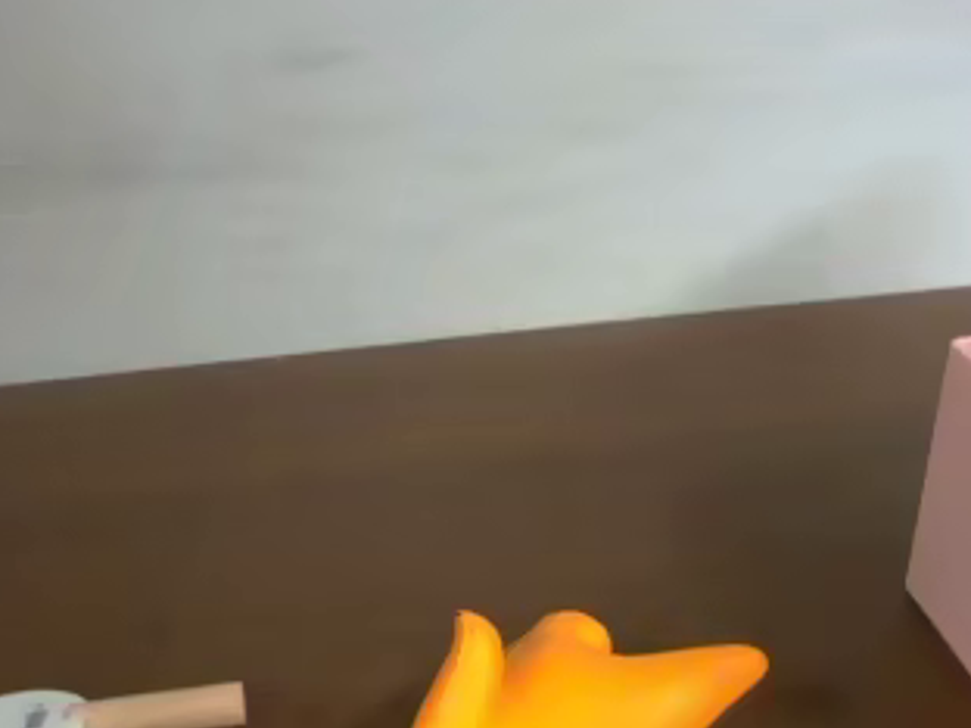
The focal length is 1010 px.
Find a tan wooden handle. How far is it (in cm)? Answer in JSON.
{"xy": [188, 710], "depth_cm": 34.0}
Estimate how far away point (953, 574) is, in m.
0.343
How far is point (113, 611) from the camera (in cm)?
41.3
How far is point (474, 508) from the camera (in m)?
0.455
